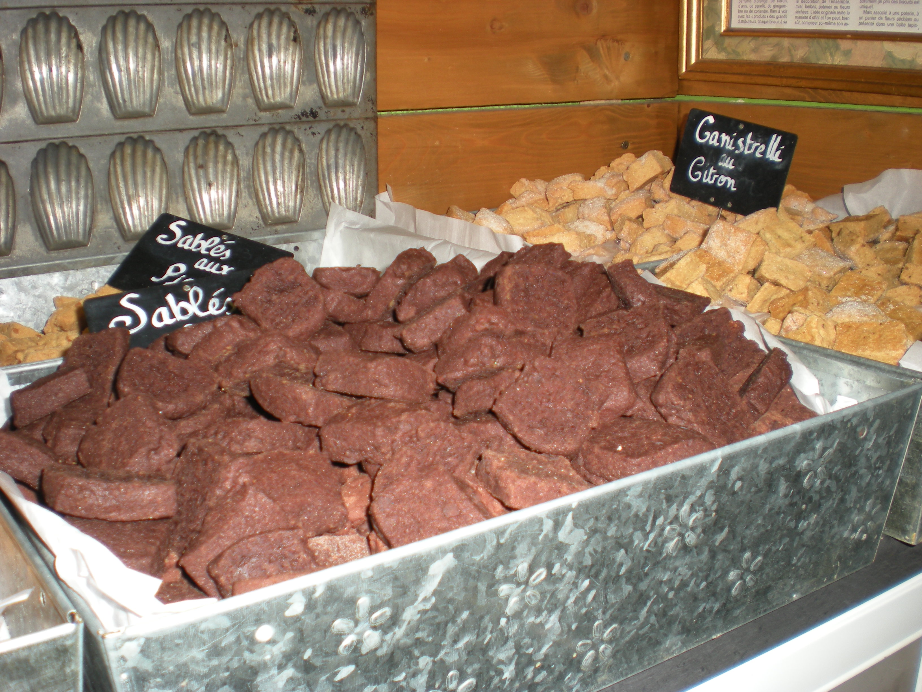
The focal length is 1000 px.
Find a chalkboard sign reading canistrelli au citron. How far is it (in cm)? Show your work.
Position in the image: (732, 162)
Opposite edges: (676, 155), (788, 170)
Size in pixels = √((788 − 676)² + (170 − 155)²) = 113 px
Actual size ≈ 8.9 cm
Distance = focal length × actual size ÷ size in pixels = 1000 × 8.9 ÷ 113 = 78.8 cm
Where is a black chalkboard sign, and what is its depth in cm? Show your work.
Position in the image: (189, 255)
Opposite edges: (115, 269), (290, 253)
Size in pixels = √((290 − 115)² + (269 − 253)²) = 176 px
Actual size ≈ 11.2 cm
Distance = focal length × actual size ÷ size in pixels = 1000 × 11.2 ÷ 176 = 63.6 cm
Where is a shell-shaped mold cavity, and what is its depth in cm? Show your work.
Position in the image: (52, 68)
Opposite edges: (46, 13), (56, 122)
Size in pixels = √((56 − 46)² + (122 − 13)²) = 109 px
Actual size ≈ 7.0 cm
Distance = focal length × actual size ÷ size in pixels = 1000 × 7.0 ÷ 109 = 64.2 cm
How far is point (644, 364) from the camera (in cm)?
51.3
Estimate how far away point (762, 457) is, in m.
0.44
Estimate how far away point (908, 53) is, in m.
0.76
